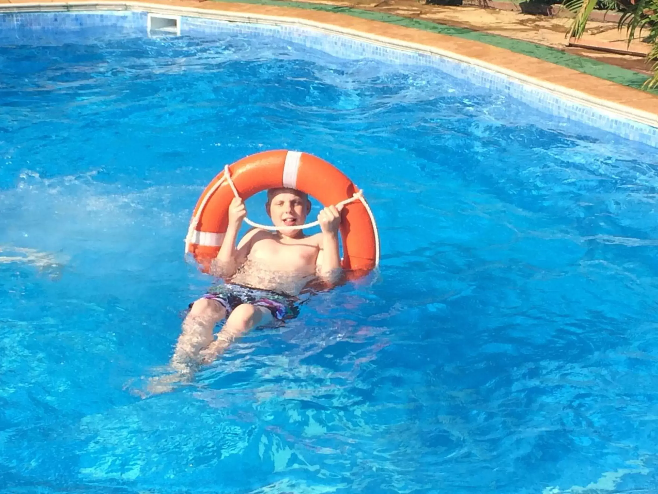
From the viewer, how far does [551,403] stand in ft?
12.8

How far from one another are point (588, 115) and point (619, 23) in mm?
1331

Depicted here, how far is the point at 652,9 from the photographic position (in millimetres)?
7160

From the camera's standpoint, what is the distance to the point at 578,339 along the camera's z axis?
4416mm

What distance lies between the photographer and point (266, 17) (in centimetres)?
947

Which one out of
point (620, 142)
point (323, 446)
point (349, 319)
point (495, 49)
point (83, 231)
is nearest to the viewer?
point (323, 446)

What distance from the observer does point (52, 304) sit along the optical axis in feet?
15.1

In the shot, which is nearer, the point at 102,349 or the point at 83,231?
the point at 102,349

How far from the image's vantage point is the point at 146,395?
3.74 m

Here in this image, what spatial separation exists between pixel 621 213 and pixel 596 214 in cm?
17

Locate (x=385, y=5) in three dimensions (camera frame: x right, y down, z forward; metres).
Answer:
(0.68, -2.92, 10.29)

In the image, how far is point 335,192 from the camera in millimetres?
4254

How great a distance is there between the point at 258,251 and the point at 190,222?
0.66 meters

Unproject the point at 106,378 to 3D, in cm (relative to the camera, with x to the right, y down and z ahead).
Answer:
(-104, 61, 397)

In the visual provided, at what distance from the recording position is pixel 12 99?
7.68 m

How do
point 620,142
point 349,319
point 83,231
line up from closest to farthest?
point 349,319
point 83,231
point 620,142

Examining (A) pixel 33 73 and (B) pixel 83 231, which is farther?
(A) pixel 33 73

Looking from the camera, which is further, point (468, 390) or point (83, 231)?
point (83, 231)

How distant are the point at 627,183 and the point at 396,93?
8.29 feet

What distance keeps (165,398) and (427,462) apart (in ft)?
3.85

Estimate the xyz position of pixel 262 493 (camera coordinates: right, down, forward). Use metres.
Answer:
(-0.26, 0.97, 3.36)

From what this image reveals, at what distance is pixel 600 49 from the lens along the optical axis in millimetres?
8285

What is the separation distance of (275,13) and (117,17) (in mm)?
1936
